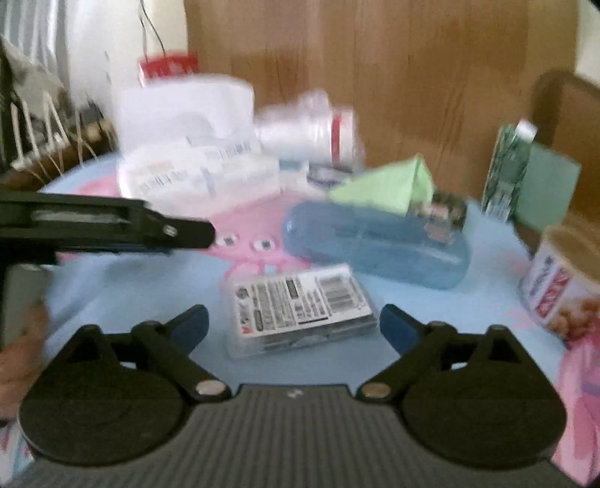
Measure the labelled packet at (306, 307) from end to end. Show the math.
Actual size ≈ 7.7 cm
Opposite edges: (231, 319), (367, 298)
Apparent size = √((367 - 231)² + (319 - 298)²) = 138 px
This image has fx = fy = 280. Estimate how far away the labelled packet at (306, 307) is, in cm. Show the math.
Distance from the camera = focal length × actual size / apparent size = 280 × 7.7 / 138 = 15.6 cm
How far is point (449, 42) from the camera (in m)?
0.252
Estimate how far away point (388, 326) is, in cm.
11.1
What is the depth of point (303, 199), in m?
0.254
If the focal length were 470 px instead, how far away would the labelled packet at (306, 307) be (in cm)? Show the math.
Distance from the camera = focal length × actual size / apparent size = 470 × 7.7 / 138 = 26.2 cm
